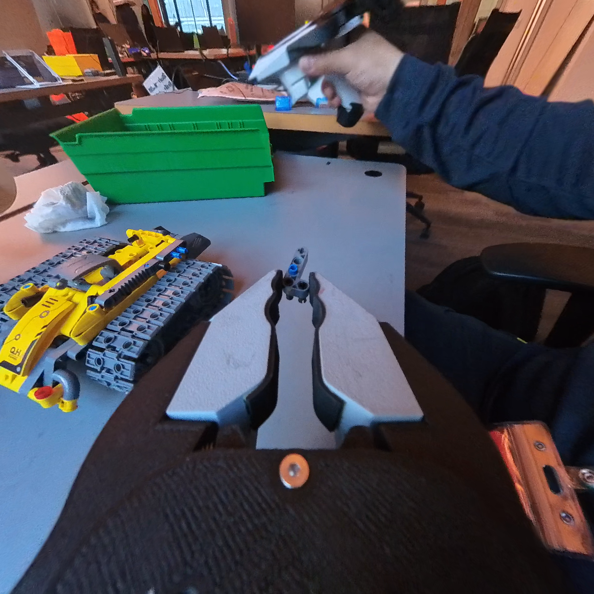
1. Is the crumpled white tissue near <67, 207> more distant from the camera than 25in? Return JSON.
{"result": false}
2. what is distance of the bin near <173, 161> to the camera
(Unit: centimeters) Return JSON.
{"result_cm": 37.0}
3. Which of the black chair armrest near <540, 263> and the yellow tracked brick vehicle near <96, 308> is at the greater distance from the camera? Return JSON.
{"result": "black chair armrest"}
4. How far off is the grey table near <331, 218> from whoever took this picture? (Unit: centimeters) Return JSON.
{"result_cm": 37.3}
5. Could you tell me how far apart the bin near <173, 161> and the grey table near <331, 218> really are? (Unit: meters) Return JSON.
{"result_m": 0.249}
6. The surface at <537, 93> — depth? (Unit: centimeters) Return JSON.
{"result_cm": 402.7}
